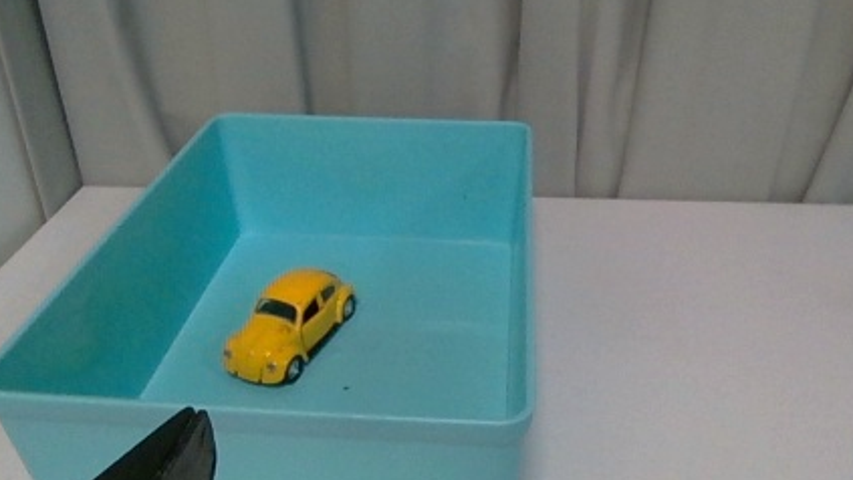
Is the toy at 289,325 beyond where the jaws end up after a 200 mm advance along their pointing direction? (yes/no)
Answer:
yes
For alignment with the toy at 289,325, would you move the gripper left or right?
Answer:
left
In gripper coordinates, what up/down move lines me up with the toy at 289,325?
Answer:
209 mm down
